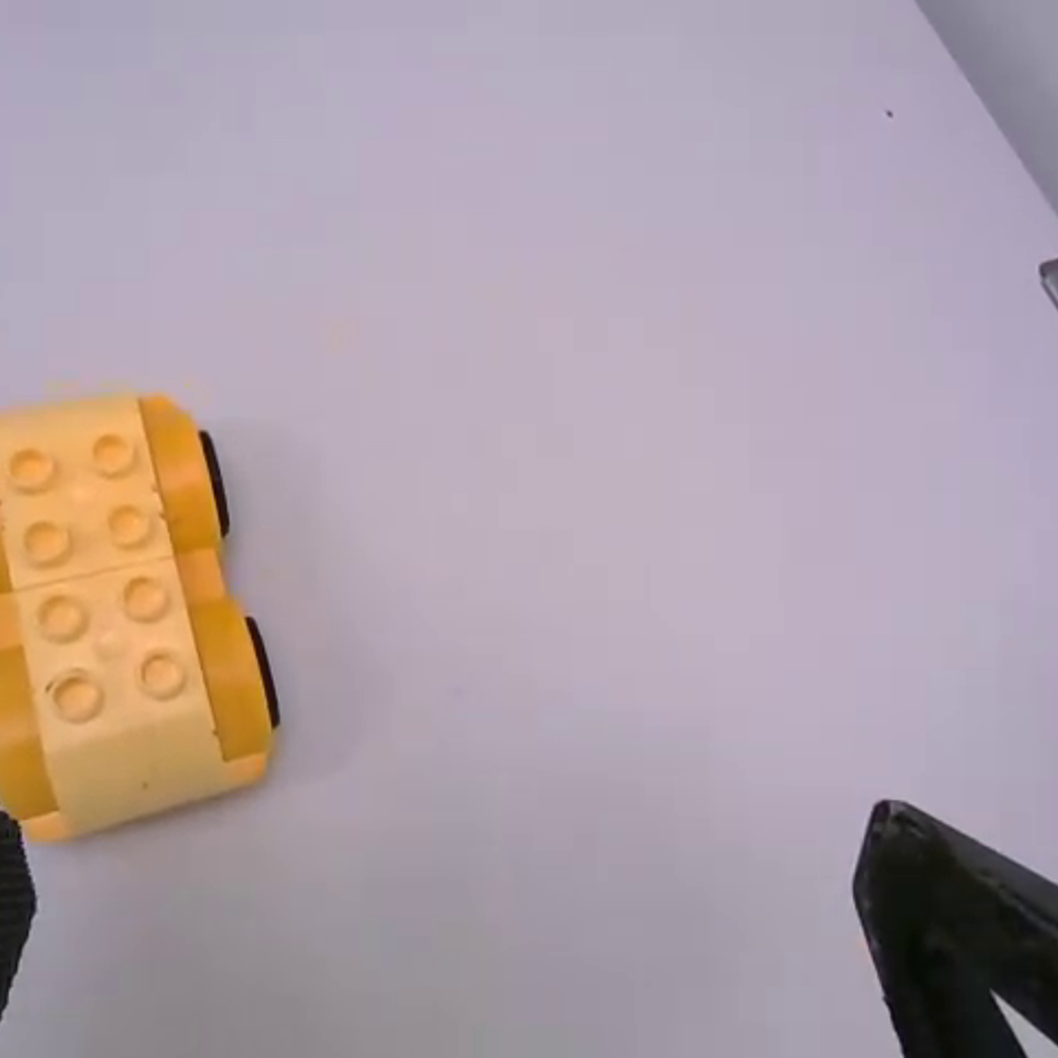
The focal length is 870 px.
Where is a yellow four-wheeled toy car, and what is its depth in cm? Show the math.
Pixel: (106, 620)
Edge pixels: (52, 403), (144, 816)
Size in the image = √((144 − 52)² + (816 − 403)²) = 423 px
Physical size ≈ 8.9 cm
Depth = focal length × physical size / size in the image = 870 × 8.9 / 423 = 18.3 cm
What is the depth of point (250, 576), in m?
0.22
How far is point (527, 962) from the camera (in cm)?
20.6
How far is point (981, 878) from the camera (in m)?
0.07
